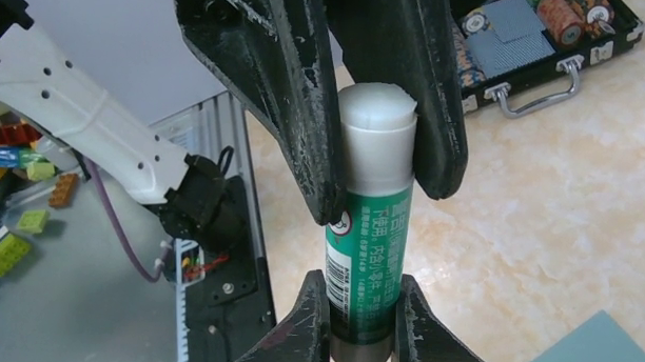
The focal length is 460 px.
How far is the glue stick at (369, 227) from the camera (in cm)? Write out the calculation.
True size: about 1.7 cm
Opposite edges: (335, 224), (407, 231)
Apparent size = sqrt((407 - 335)^2 + (231 - 224)^2) = 72 px
Distance from the camera = focal length * true size / apparent size = 460 * 1.7 / 72 = 10.9 cm
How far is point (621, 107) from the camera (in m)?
0.56
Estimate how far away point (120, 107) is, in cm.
44.3
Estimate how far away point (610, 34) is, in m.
0.57
